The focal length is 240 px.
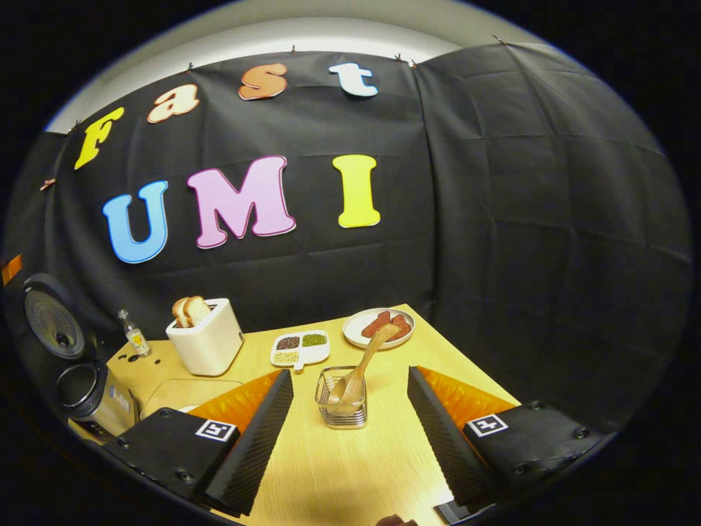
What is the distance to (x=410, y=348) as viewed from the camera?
53.3 centimetres

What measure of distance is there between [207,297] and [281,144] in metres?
0.693

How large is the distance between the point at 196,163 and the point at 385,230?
2.644 feet

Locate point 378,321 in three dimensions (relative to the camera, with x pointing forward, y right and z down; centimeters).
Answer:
(65.9, 8.3, 19.2)

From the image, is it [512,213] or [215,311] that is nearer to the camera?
[215,311]

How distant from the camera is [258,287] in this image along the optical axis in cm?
78.4

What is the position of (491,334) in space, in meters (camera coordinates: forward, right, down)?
(0.818, 0.601, 0.338)

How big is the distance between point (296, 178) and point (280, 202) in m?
0.114

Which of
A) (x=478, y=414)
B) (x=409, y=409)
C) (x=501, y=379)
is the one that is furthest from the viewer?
(x=501, y=379)

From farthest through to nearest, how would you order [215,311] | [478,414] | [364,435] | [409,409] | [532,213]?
[532,213] → [215,311] → [409,409] → [364,435] → [478,414]

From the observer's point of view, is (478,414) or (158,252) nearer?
(478,414)

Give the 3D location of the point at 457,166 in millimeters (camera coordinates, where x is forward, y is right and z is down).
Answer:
(851, 463, -477)

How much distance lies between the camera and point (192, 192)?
2.139 ft

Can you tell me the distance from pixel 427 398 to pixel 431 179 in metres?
1.066

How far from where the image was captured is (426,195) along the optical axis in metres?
0.962

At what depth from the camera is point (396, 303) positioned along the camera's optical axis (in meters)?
0.999

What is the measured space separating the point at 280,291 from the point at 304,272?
11.9 cm

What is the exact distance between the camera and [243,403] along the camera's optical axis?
86 millimetres

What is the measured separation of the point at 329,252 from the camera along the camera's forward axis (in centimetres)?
85.4

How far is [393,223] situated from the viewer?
933 mm

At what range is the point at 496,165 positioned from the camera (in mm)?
702

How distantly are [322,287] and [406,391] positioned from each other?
1.832 feet

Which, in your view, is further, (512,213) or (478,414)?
(512,213)
